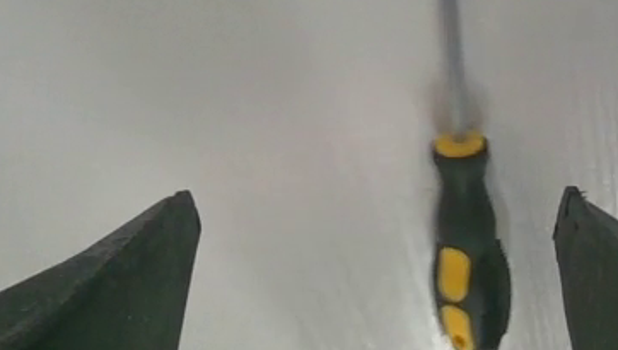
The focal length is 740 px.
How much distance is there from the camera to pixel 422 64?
0.211m

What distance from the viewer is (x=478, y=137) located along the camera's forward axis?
0.222m

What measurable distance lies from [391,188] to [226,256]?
7.0 centimetres

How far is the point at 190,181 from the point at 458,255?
9.2 centimetres

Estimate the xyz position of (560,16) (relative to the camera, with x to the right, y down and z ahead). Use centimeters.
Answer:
(7.0, -4.4, 19.5)

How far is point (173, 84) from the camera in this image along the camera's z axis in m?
0.230

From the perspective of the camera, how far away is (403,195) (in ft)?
0.798

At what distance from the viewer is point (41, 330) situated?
86mm

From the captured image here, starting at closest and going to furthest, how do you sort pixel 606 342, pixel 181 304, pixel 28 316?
1. pixel 28 316
2. pixel 606 342
3. pixel 181 304

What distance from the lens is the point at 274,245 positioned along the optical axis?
266 mm

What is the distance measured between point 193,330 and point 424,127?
0.442ft

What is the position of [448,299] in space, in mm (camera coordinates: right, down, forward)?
(45, 40, 237)

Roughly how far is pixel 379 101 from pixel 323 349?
0.120 m

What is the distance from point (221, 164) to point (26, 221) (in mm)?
81

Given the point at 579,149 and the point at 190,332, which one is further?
the point at 190,332

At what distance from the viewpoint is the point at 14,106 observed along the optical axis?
0.245 meters

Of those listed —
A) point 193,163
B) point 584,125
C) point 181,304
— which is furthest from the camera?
point 193,163

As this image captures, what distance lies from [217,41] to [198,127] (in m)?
0.032

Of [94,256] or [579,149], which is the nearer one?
[94,256]

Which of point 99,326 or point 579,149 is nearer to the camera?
point 99,326

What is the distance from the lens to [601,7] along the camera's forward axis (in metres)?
0.192

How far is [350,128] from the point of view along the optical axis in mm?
230

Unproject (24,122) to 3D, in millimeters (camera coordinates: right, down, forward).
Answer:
(-91, -18, 248)
